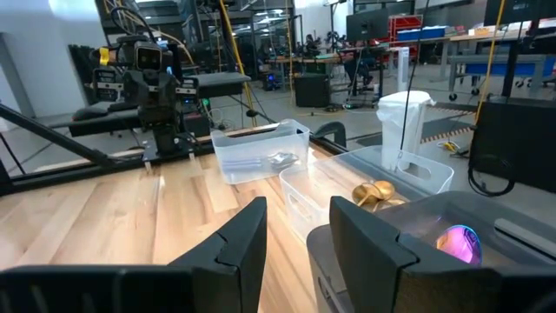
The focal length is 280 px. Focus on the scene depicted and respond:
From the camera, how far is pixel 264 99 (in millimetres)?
5293

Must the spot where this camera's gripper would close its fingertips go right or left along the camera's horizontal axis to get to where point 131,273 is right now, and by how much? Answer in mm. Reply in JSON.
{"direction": "left", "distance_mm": 28}

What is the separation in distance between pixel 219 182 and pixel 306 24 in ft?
16.851

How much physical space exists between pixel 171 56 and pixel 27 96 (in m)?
5.604

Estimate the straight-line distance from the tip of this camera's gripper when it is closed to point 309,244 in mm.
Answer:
152

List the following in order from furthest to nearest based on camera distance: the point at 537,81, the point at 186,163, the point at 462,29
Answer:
1. the point at 462,29
2. the point at 537,81
3. the point at 186,163

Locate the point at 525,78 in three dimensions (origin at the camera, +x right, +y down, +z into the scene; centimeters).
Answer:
(302.1, -96.0, 340.3)

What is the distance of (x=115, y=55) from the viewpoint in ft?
1.877

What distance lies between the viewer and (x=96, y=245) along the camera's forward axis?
1.348ft

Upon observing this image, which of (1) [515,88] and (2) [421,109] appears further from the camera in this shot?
(1) [515,88]

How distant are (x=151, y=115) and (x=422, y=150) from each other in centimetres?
262.5

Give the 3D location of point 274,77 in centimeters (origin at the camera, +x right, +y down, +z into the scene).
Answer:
(-2.3, -157.1, 556.1)

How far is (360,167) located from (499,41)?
302.8cm

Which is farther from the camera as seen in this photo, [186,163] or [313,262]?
[186,163]

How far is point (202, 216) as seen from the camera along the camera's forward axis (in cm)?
46.1

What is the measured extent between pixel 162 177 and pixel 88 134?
2.073 feet

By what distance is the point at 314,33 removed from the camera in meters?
5.086

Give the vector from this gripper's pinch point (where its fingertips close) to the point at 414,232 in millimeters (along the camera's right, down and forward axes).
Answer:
(137, 61, 190)

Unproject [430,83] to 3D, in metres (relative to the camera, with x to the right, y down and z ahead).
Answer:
(2.670, -1.279, 4.866)

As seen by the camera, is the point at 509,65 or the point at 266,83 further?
the point at 266,83

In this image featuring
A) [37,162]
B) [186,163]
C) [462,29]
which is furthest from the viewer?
[462,29]

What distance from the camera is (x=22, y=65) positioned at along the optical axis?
4456 millimetres

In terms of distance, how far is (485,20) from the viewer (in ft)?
8.555

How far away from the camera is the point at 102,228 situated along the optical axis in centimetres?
45.3

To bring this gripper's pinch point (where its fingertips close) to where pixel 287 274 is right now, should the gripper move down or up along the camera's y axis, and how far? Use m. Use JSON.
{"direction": "down", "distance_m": 0.115}

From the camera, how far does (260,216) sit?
3.35 inches

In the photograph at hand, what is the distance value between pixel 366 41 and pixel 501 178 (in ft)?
8.995
